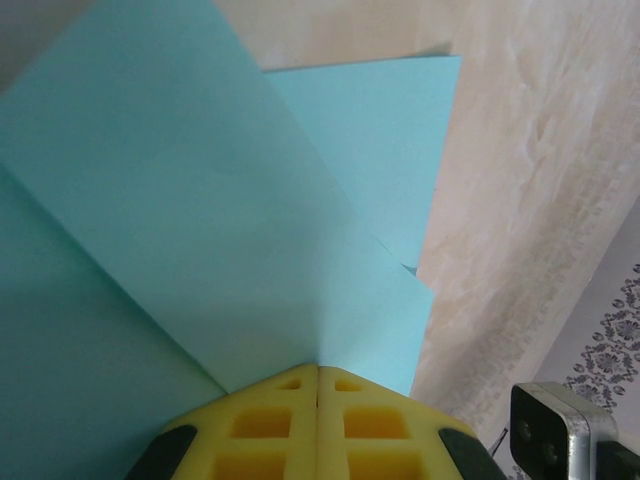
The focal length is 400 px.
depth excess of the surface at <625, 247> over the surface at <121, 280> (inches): 21
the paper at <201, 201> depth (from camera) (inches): 2
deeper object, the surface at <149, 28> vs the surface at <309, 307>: surface at <309, 307>
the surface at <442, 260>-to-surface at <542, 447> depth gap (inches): 2
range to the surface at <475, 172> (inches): 4
